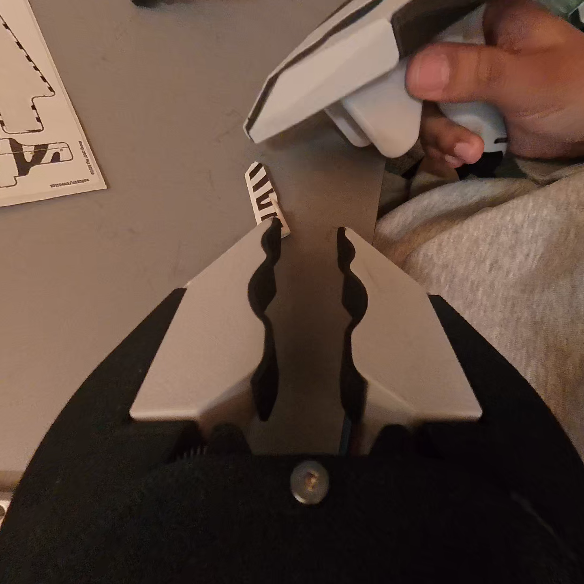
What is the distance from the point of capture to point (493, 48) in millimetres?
119

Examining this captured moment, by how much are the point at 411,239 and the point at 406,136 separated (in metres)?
0.061

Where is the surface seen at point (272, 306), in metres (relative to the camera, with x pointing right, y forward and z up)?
(-0.008, 0.152, -0.005)

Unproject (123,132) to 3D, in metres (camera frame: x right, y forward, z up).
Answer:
(-0.074, 0.143, 0.072)

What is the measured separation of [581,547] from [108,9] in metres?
0.240

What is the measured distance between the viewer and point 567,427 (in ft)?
0.381

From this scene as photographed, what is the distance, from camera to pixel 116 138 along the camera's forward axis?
0.142 m

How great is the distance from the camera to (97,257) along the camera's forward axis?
0.132 metres

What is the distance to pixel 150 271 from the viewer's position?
13.7 centimetres

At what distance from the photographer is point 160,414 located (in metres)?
0.068

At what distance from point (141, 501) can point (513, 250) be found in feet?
0.590

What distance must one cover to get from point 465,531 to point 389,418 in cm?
2.5

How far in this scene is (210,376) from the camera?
7.4cm

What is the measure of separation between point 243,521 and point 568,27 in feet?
0.719

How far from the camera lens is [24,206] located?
0.416 ft

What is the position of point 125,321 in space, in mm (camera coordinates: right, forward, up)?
(-63, 131, -10)

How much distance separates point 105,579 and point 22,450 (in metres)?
0.093

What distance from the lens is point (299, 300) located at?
15.7 cm
